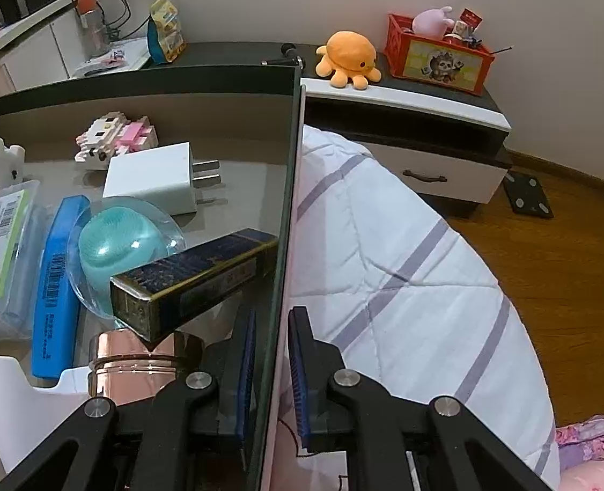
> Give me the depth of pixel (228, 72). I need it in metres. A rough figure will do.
about 0.17m
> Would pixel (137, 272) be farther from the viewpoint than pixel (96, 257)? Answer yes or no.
no
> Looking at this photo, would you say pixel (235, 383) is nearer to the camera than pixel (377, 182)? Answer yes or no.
yes
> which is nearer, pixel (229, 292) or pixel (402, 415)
pixel (402, 415)
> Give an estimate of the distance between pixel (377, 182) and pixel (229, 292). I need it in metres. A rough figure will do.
about 0.12m
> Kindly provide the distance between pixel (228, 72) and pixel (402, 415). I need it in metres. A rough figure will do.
about 0.19m
